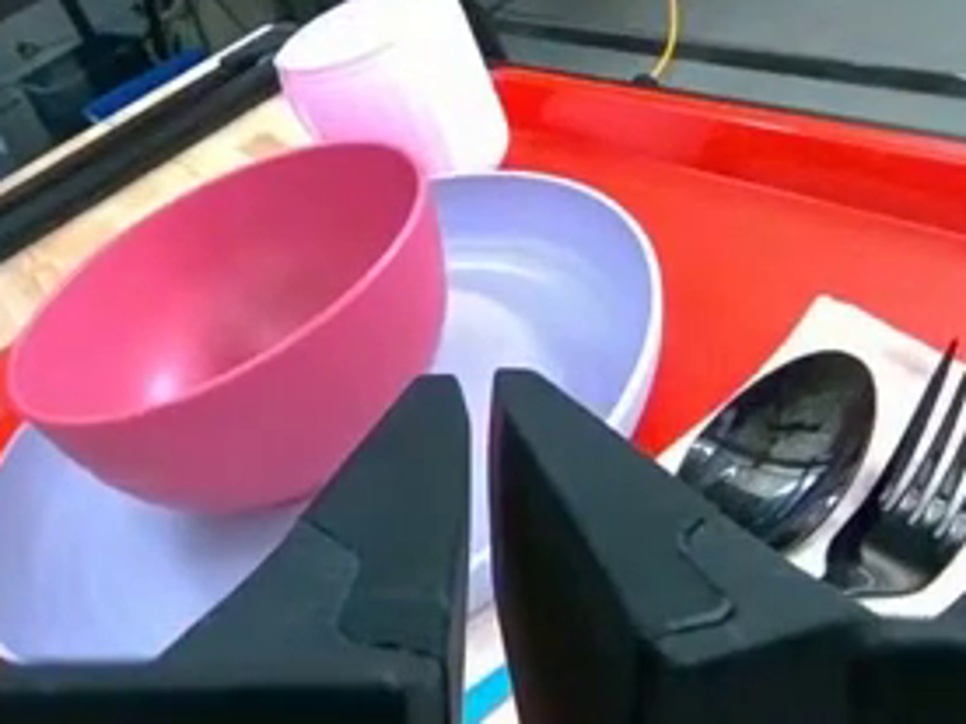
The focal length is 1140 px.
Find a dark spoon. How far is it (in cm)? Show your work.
Location: (778, 449)
Edge pixels: (741, 397), (848, 481)
Size in the image = √((848 - 741)² + (481 - 397)²) = 136 px
Physical size ≈ 3.5 cm
Depth = focal length · physical size / size in the image = 1140 · 3.5 / 136 = 29.3 cm
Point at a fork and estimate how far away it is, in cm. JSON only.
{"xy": [904, 536], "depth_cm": 26.3}
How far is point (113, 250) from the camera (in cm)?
42.0
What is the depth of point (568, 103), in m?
0.54
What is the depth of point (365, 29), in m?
0.55
